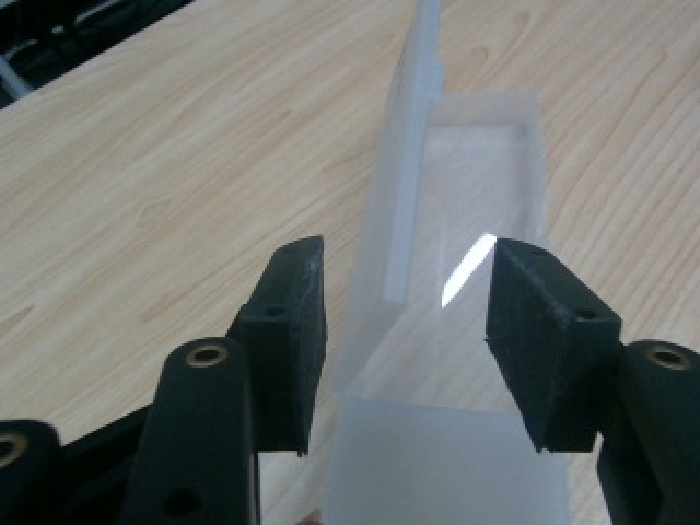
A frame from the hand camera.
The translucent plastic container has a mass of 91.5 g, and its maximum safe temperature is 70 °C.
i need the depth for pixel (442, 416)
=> Close to 17.3 centimeters.
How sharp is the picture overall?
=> The picture is somewhat soft and slightly blurry.
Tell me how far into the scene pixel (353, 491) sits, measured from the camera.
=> It's roughly 16.4 centimeters from the lens.
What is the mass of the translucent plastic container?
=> The translucent plastic container has a mass of 91.5 g.
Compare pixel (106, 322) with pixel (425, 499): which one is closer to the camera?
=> That would be pixel (425, 499).
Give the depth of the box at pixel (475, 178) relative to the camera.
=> I'd say 23.6 centimeters.
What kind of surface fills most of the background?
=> It is a light surface with a wood-grain pattern.
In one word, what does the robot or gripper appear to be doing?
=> Grasping
